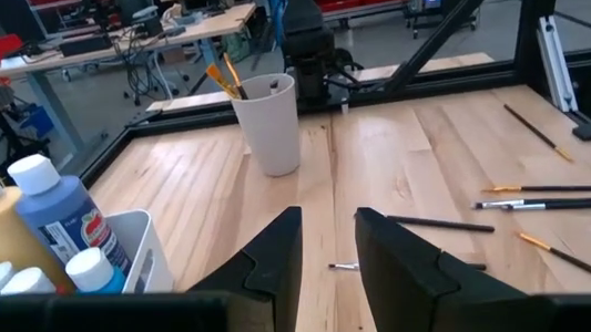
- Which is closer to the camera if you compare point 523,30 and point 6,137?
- Between point 523,30 and point 6,137, the one that comes first in depth is point 523,30.
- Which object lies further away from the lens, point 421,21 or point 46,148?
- Of point 421,21 and point 46,148, the one sitting further away is point 421,21.
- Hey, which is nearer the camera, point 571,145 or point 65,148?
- In the comparison between point 571,145 and point 65,148, the closer to the camera is point 571,145.
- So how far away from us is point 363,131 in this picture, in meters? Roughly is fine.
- In this image, the depth of point 363,131 is roughly 0.6 m.
